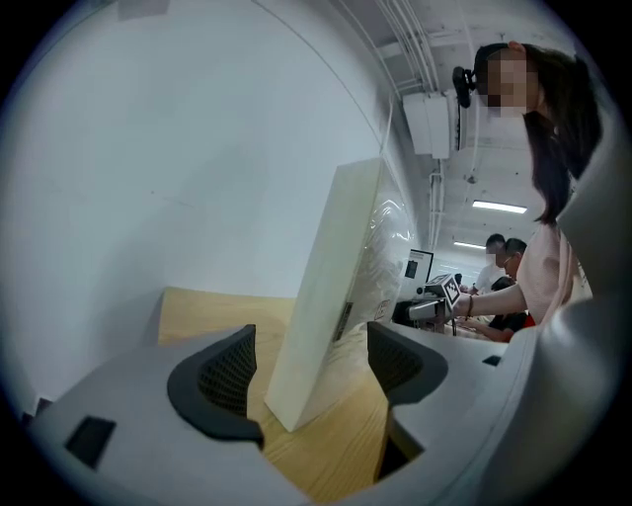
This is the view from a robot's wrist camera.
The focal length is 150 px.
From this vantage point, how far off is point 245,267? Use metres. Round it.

0.51 metres

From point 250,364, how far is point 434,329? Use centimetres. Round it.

38 centimetres

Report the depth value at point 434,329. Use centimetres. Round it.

26 centimetres

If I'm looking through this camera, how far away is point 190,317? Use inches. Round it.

11 inches

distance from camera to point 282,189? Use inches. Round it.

22 inches

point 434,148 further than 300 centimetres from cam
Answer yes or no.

No

